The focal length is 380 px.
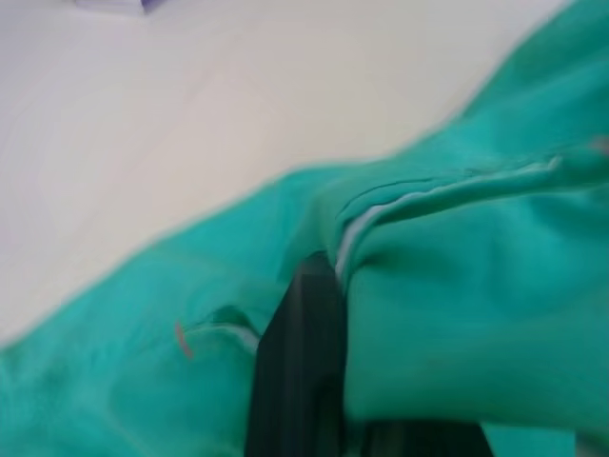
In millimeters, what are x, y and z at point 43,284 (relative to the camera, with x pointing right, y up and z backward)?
(-110, -23, -156)

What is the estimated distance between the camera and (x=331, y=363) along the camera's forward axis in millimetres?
61

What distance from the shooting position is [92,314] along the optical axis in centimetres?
13.6

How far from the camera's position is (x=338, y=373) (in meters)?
0.060

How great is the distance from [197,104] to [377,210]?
7.60 inches

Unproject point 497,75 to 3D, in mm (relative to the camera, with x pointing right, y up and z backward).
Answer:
(92, 75, -179)

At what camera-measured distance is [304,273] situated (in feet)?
0.237

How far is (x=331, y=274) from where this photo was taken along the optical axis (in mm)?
73

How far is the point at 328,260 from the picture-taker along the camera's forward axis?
0.077 meters

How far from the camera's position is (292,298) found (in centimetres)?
7.0

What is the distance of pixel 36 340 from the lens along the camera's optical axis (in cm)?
13.2

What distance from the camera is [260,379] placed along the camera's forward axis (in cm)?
6.7

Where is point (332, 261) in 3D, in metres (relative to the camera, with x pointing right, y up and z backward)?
(0.006, -0.006, -0.078)
